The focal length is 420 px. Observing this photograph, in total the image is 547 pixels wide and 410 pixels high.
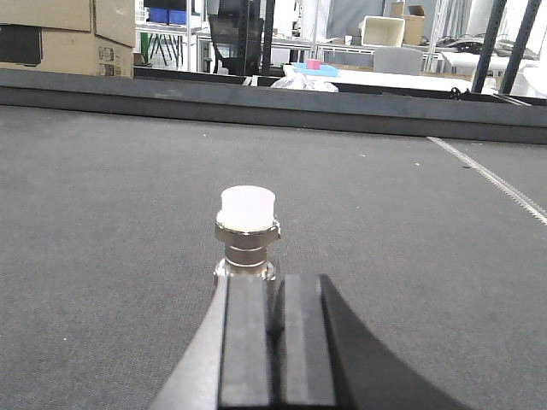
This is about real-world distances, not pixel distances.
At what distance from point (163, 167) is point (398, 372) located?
23.44 inches

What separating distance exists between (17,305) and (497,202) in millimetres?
590

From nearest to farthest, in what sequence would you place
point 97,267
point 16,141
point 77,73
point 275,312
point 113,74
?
point 275,312 → point 97,267 → point 16,141 → point 77,73 → point 113,74

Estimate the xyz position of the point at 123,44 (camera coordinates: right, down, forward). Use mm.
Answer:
(-359, -354, 1033)

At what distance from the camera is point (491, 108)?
913mm

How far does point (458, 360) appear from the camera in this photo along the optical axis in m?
0.312

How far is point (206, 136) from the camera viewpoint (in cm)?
80.6

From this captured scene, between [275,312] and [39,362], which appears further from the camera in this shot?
[39,362]

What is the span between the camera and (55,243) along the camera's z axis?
16.61 inches

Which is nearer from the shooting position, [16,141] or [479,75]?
[16,141]

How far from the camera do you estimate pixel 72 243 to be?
0.424 meters

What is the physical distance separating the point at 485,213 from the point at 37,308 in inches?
20.53

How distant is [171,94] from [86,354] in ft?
2.215

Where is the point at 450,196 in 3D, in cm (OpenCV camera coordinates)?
(25.8, 0.8, 61.3)

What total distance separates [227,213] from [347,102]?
0.673m

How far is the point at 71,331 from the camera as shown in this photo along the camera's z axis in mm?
314

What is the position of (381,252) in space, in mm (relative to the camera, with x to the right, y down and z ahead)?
(116, 65, 449)

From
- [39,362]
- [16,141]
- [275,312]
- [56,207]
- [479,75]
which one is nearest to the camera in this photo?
[275,312]

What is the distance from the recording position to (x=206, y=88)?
2.938ft

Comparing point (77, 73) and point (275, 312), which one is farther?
point (77, 73)

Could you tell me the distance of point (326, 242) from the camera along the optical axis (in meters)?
0.461

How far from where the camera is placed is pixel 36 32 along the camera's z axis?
865 millimetres

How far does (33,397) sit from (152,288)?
4.83 inches
